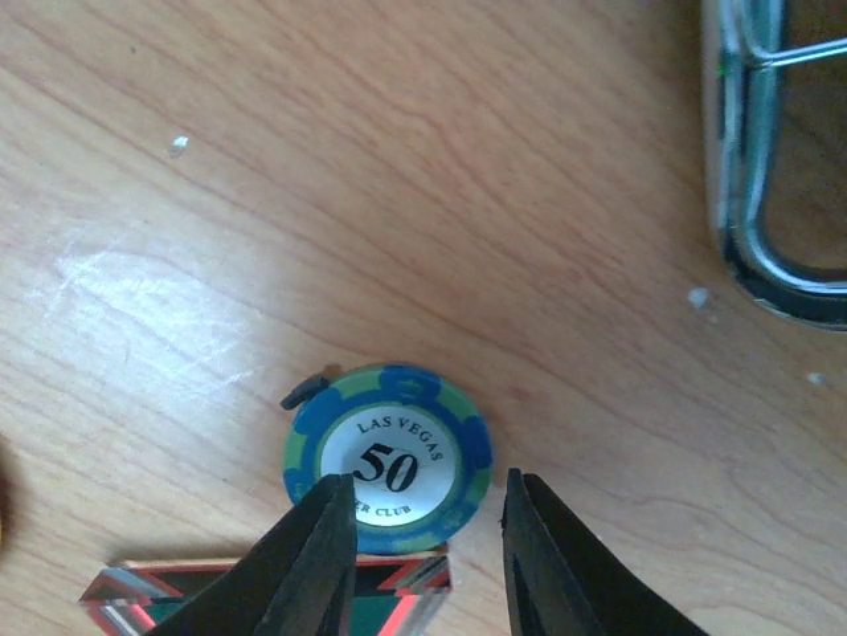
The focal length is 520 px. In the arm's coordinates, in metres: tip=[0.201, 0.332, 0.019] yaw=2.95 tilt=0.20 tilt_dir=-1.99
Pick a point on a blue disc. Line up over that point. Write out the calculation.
Blue disc: pixel (392, 424)
Spot straight below the gripper: (429, 487)
Error right in the image ≈ -0.008 m
Error up in the image ≈ 0.014 m
Image right, in the arm's axes = (cos(yaw), sin(yaw)) = (cos(2.95), sin(2.95)) = (-0.982, 0.190)
Image up, in the arm's axes = (-sin(yaw), cos(yaw)) = (-0.190, -0.982)
Move = error right * image right + error up * image up = -0.008 * (-0.982, 0.190) + 0.014 * (-0.190, -0.982) = (0.005, -0.015) m
Target = tip + move = (0.201, 0.332) + (0.005, -0.015) = (0.206, 0.317) m
Distance to move = sqrt(0.005^2 + (-0.015)^2) = 0.016 m
Lined up before the move (within 0.02 m)? 0.016 < 0.02, so yes
